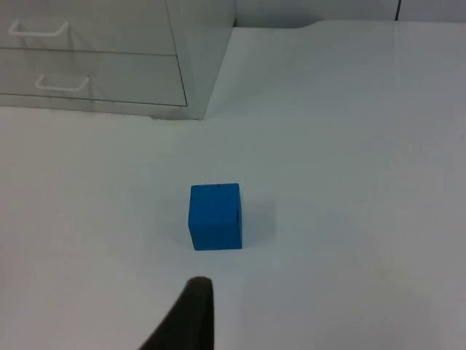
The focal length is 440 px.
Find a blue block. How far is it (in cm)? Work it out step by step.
Location: (216, 216)
Edges: (214, 183), (216, 249)
Apparent size = √((216 - 214)² + (249 - 183)²) = 66 px
True size ≈ 6.6 cm
Distance from the camera = focal length × true size / apparent size = 440 × 6.6 / 66 = 44.0 cm
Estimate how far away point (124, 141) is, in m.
0.565
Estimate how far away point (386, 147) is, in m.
0.523
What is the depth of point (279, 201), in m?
0.483
